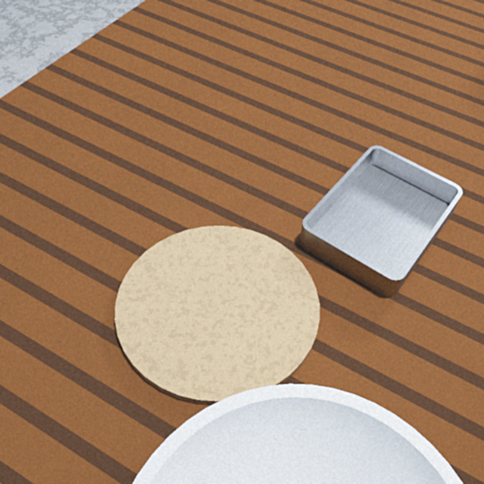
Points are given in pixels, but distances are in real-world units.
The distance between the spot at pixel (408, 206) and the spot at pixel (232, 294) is 113mm.
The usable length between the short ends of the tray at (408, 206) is 74mm.
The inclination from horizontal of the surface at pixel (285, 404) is 62°.
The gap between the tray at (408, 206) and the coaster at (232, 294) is 9mm.
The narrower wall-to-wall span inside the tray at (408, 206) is 53mm.
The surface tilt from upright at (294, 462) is 48°.
